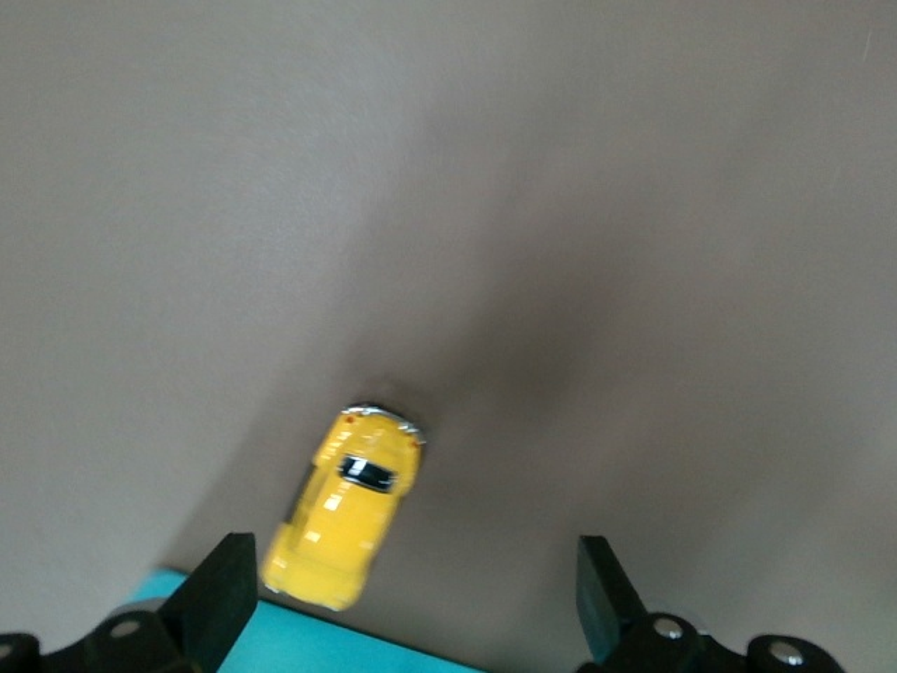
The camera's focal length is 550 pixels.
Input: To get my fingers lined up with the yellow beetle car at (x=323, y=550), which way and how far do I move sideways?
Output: Left 0.050 m.
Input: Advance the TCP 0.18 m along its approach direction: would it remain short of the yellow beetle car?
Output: Nope.
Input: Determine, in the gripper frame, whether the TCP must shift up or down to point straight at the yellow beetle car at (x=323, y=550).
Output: Down.
